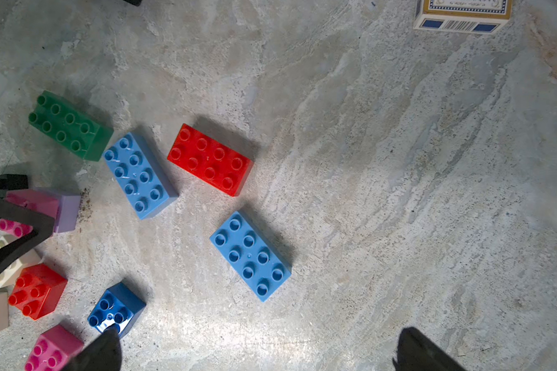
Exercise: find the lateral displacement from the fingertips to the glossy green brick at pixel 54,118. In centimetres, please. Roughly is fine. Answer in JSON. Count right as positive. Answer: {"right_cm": -18}
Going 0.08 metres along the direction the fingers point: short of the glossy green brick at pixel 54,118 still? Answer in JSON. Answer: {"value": true}
